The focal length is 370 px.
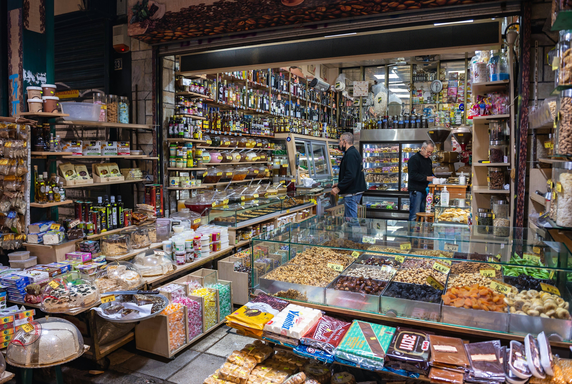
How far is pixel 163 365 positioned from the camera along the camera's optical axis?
304 cm

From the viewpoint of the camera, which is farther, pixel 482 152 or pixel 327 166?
pixel 327 166

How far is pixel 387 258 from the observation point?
9.14 feet

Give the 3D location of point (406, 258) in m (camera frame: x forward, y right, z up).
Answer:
(2.70, 0.87, -0.48)

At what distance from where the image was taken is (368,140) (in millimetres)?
9398

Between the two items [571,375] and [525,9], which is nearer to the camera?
[571,375]

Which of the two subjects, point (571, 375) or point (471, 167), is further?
point (471, 167)

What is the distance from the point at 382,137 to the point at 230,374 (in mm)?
7981

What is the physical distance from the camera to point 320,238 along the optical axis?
2969 mm

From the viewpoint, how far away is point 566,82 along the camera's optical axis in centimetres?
152

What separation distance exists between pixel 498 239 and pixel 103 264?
3384 mm

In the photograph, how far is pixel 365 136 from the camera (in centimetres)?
942

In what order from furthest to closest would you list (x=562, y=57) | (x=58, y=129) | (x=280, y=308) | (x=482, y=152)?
(x=58, y=129)
(x=482, y=152)
(x=280, y=308)
(x=562, y=57)

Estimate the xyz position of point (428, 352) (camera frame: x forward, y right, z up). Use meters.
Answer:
(1.86, 0.71, -0.80)

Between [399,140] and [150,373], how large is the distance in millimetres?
7746

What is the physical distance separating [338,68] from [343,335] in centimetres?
1038

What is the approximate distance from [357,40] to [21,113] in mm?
3538

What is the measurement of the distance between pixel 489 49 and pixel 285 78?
4914 mm

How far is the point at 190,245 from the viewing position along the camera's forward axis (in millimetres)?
3891

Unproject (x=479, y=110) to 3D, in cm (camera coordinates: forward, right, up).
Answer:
(424, 219, 93)

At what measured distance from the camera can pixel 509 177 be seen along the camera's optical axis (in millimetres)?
4125

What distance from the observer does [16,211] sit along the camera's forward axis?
347 cm

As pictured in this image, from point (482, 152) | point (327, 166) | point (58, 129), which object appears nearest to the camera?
point (482, 152)
